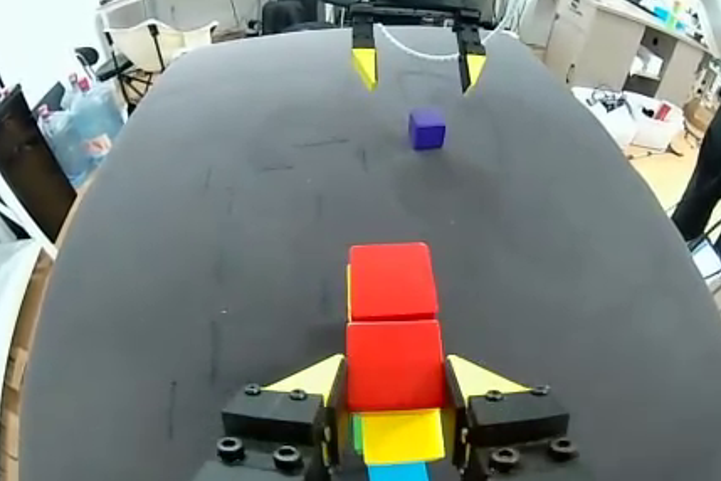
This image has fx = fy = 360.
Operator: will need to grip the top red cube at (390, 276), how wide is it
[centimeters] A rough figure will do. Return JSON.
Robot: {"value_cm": 3}
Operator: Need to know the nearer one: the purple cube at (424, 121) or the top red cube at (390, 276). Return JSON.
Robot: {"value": "top red cube"}
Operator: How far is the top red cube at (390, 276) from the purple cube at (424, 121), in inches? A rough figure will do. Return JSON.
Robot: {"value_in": 10}
